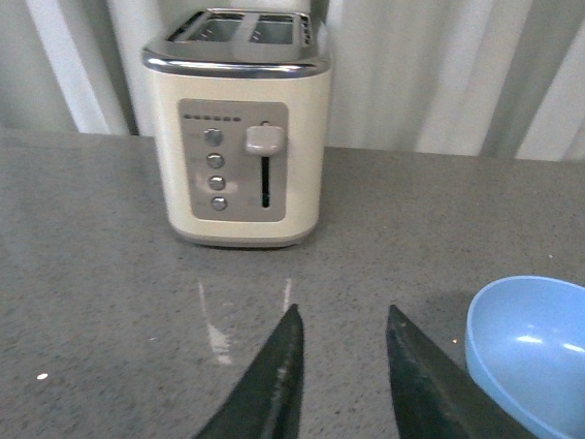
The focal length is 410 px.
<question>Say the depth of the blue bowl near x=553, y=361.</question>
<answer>Measured from the camera, the blue bowl near x=553, y=361 is 29.7 centimetres away.</answer>
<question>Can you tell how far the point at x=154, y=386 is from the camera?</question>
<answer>The estimated depth of the point at x=154, y=386 from the camera is 28.3 centimetres.</answer>
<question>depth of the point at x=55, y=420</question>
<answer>The point at x=55, y=420 is at a depth of 26.1 centimetres.</answer>
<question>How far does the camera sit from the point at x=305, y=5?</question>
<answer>The camera is separated from the point at x=305, y=5 by 51.6 centimetres.</answer>
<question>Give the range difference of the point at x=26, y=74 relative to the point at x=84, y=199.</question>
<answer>The depth gap between the point at x=84, y=199 and the farther point at x=26, y=74 is 12.4 centimetres.</answer>
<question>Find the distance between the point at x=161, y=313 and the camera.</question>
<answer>The camera sees the point at x=161, y=313 at a depth of 34.2 centimetres.</answer>
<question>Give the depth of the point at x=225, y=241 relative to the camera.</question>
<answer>The scene depth at the point at x=225, y=241 is 39.1 centimetres.</answer>
